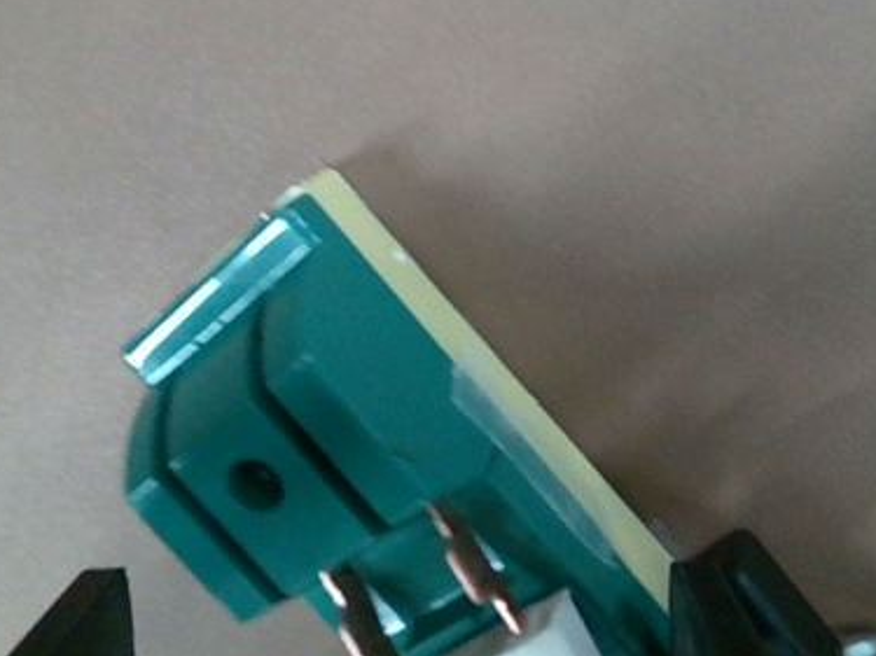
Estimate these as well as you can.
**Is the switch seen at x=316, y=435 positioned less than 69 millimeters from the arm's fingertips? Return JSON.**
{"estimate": true}

